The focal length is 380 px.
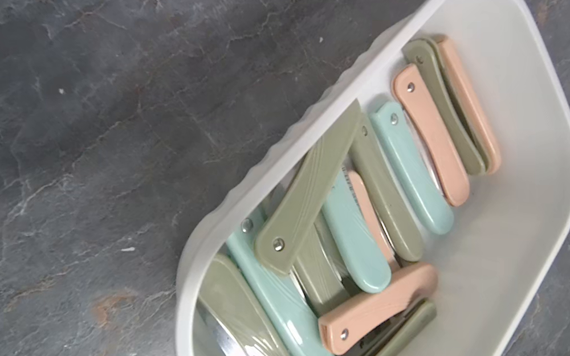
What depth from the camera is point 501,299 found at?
0.748 feet

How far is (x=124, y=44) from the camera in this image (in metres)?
0.18

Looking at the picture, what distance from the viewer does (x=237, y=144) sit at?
206 millimetres

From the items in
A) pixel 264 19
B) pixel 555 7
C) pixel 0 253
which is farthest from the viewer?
pixel 555 7

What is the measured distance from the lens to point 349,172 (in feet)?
0.73

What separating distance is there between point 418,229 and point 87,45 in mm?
209

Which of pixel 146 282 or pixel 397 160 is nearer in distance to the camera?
pixel 146 282

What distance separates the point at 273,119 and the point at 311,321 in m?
0.10

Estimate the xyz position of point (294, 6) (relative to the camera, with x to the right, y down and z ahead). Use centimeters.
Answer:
(0.5, -9.1, 21.9)

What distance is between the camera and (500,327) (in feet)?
0.70

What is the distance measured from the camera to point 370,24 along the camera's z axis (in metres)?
0.24

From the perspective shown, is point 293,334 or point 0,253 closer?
point 0,253

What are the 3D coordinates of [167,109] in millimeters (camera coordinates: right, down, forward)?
(-58, -31, 190)

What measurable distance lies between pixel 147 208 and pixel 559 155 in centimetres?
25.3

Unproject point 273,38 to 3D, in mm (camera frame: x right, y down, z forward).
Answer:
(-6, -72, 213)

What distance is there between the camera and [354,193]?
217 millimetres

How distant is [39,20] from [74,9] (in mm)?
15

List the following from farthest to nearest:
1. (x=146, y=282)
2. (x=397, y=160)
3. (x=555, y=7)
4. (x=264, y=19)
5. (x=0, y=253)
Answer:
(x=555, y=7) → (x=397, y=160) → (x=264, y=19) → (x=146, y=282) → (x=0, y=253)

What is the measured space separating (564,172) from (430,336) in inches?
5.25

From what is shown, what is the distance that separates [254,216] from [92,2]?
0.12 meters

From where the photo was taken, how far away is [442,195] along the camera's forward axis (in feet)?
0.87

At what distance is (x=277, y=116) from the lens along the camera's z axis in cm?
21.6
